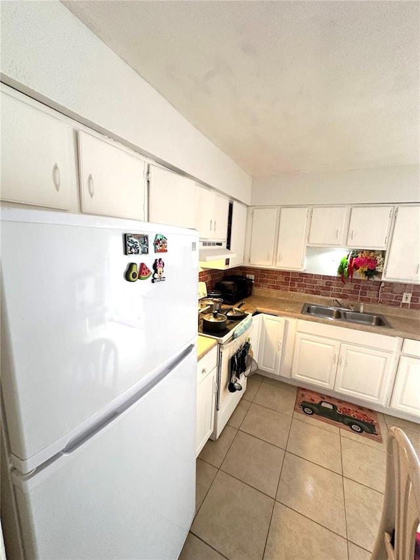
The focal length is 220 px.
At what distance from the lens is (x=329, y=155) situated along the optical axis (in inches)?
77.7

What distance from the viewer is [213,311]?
209cm

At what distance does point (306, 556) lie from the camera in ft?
3.91

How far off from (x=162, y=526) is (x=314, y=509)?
106 centimetres

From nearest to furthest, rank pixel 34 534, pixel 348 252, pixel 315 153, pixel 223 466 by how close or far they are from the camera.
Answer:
pixel 34 534
pixel 223 466
pixel 315 153
pixel 348 252

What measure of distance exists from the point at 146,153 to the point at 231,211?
133 cm

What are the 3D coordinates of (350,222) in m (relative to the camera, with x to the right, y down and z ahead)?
(1.49, -0.61, 2.35)

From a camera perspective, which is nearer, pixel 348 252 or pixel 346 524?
pixel 346 524

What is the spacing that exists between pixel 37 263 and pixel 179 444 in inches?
39.3

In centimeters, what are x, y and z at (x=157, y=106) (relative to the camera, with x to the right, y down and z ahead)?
(-29, -95, 121)

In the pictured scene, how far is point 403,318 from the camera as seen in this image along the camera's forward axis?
7.82 ft

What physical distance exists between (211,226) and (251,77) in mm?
1083

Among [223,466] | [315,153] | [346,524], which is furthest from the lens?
[315,153]

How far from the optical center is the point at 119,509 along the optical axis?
27.8 inches

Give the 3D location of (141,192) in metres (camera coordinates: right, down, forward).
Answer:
(-0.38, -0.49, 1.24)

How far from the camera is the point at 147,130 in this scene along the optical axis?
1.16 m

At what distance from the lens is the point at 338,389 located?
234 cm

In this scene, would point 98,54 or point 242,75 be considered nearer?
point 98,54

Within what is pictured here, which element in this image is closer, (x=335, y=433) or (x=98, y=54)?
(x=98, y=54)

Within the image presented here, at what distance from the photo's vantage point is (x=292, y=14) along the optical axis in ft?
2.53

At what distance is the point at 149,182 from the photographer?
1.29m

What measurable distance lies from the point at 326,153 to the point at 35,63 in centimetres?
204

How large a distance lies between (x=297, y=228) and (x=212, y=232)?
3.74ft
